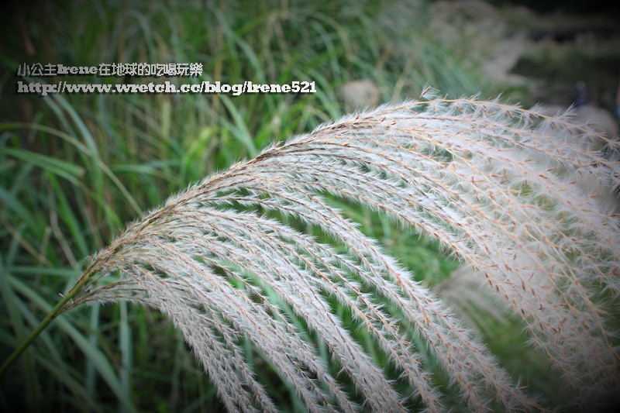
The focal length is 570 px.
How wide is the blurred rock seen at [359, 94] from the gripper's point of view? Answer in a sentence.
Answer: Edge to edge, the blurred rock seen at [359, 94] spans 0.5 feet.
